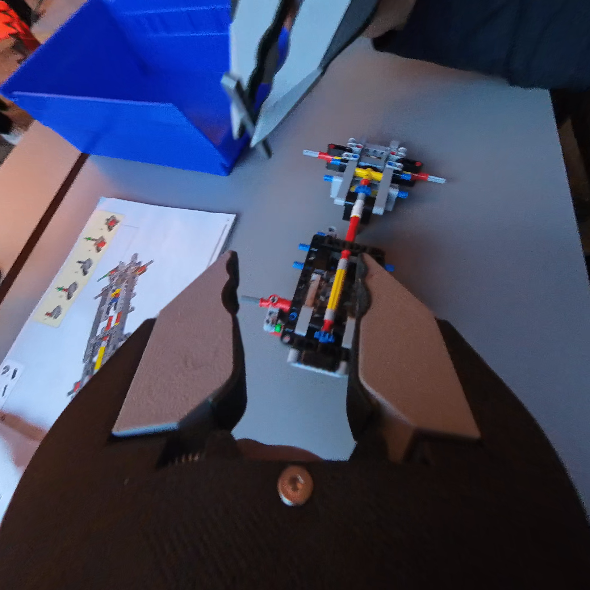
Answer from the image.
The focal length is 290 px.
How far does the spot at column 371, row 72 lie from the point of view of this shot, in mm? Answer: 355 millimeters.
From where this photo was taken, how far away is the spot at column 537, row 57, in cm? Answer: 25.4 centimeters.
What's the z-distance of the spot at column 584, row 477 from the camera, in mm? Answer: 181 millimeters.
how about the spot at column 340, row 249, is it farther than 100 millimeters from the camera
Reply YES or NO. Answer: YES.
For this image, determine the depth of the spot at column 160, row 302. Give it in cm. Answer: 29.5 centimeters.
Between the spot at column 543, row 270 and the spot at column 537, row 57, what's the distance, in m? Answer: 0.203 meters.
